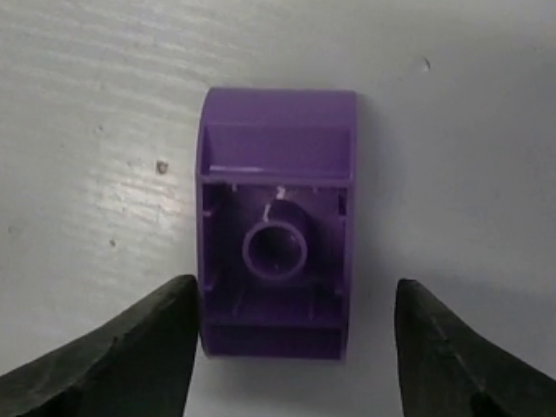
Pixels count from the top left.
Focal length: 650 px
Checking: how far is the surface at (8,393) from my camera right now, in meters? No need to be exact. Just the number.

0.08

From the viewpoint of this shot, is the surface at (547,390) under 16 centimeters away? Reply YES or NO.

YES

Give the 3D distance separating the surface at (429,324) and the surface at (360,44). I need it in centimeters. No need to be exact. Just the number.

6

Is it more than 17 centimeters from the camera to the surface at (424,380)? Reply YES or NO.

NO

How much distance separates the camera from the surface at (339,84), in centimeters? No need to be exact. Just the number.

14

